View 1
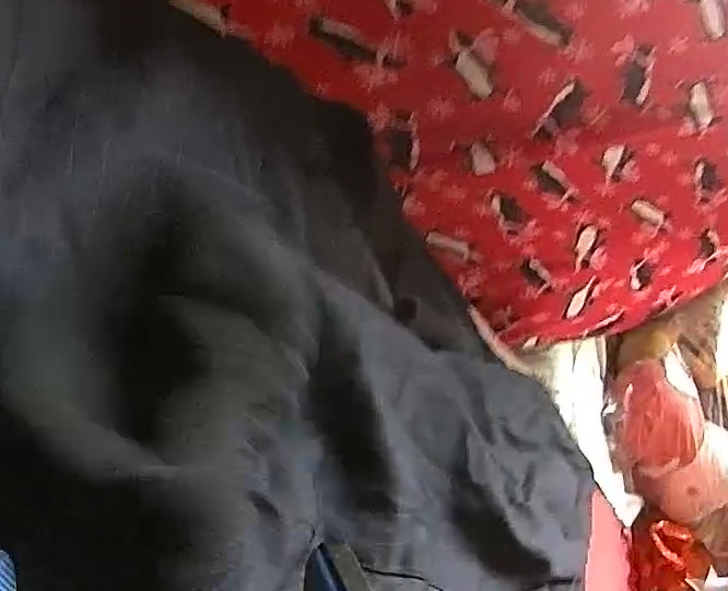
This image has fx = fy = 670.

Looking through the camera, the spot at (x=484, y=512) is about 9.7 inches away.
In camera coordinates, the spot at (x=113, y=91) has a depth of 7.5 inches.
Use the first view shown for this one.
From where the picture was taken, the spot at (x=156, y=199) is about 7.1 inches away.
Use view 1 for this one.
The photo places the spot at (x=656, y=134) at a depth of 17.0 inches.
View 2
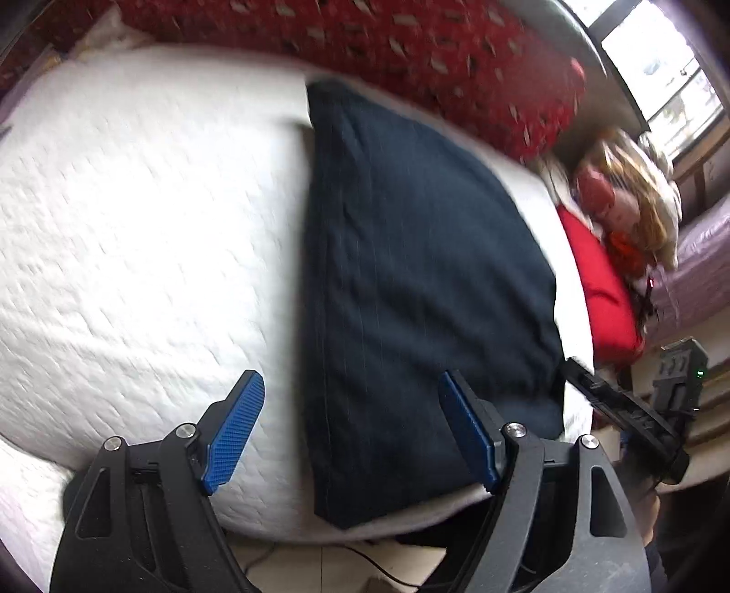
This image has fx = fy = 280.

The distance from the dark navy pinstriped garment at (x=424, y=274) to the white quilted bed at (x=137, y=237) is 8.4 inches.
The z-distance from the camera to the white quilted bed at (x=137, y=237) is 6.5 inches.
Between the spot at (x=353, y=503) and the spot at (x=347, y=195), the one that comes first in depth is the spot at (x=353, y=503).
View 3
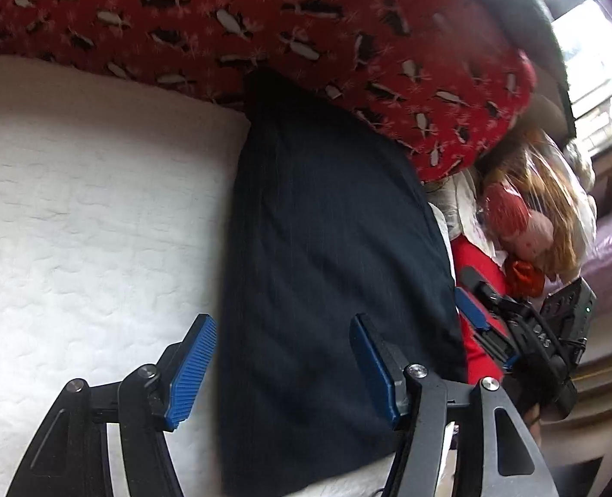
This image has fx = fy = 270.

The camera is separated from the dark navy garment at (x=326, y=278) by 6.4 inches.
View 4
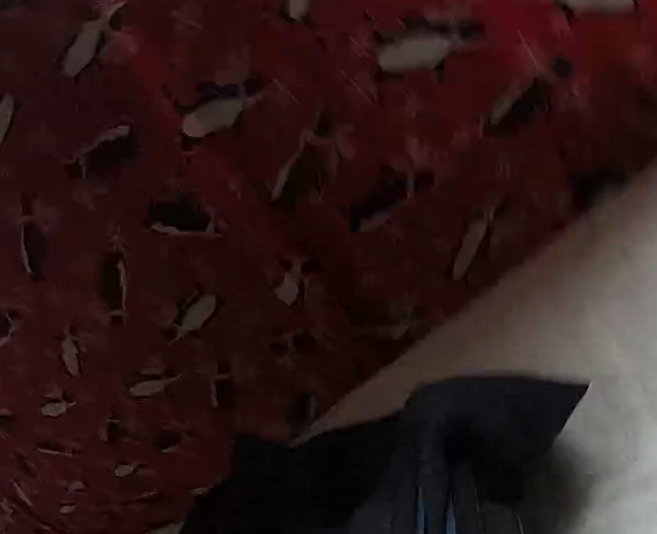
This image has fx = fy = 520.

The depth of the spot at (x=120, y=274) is 10.7 inches.
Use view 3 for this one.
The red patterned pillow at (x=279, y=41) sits 8.7 inches from the camera.
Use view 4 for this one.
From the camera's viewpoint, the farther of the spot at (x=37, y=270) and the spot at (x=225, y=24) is the spot at (x=37, y=270).
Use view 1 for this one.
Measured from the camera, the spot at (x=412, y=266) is 13.3 inches away.
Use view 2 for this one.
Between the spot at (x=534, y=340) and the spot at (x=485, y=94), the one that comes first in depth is the spot at (x=534, y=340).
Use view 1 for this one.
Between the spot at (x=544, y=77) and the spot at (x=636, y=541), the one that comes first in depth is the spot at (x=544, y=77).
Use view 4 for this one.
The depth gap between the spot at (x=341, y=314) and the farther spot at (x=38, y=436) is 4.2 inches.
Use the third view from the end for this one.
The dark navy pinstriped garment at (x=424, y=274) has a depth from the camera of 6.7 inches.
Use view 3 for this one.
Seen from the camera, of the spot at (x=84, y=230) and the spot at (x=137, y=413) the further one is the spot at (x=84, y=230).
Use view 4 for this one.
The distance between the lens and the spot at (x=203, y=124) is 8.6 inches.
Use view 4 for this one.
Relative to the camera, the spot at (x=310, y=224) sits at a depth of 9.6 inches.
